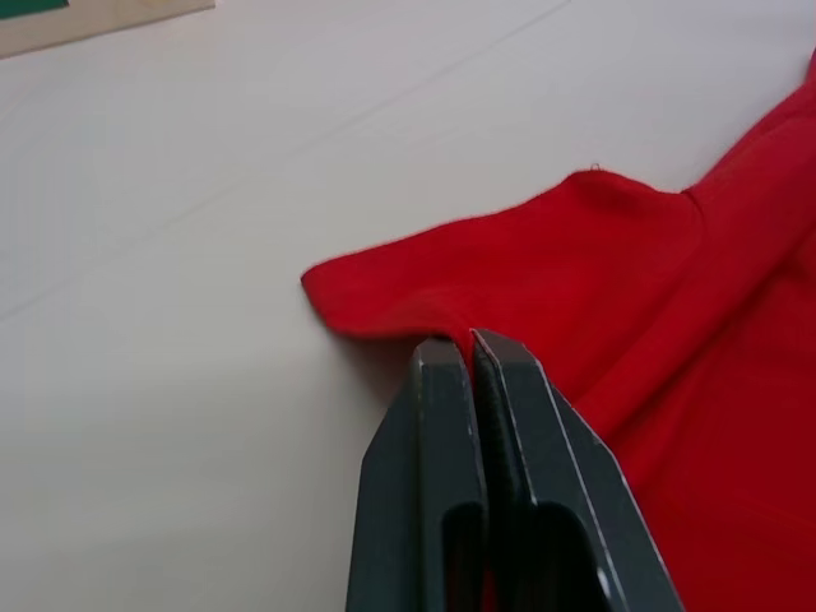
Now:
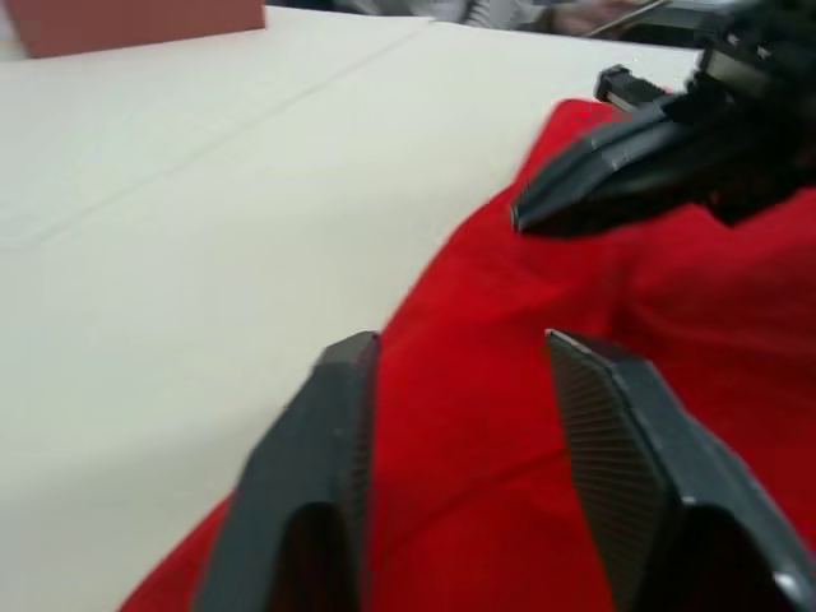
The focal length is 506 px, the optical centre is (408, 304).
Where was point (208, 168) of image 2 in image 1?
[474, 86]
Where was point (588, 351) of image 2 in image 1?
on the gripper
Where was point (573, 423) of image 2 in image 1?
on the gripper
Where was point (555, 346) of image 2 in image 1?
on the gripper
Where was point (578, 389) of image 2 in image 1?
on the gripper
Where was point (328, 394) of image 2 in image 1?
on the gripper
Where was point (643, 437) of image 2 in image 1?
on the gripper
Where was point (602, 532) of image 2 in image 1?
on the gripper
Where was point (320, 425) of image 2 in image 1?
on the gripper
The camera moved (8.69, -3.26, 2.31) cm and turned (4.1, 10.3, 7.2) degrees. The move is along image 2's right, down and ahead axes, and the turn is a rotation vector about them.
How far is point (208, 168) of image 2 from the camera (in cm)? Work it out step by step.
Match in image 1: (474, 86)
Lens distortion: small
Corrected for the turn = (474, 86) rotated by (-4.1, -10.3, -7.2) degrees = (358, 128)
Shift in x = 358 - 208 = 150 px
Pixels from centre = 358 - 408 = -50 px
Depth = (focal length · move right - pixels from centre · move ahead) / shift = (506 · 8.69 - (-50) · 2.31) / 150 = (4397.14 - (-115.5)) / 150 = 4512.64 / 150 = 30.1 cm
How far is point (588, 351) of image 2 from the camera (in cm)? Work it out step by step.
Match in image 1: it moves with the camera, so can't triangulate
Estimated depth ≈ 8.0 cm
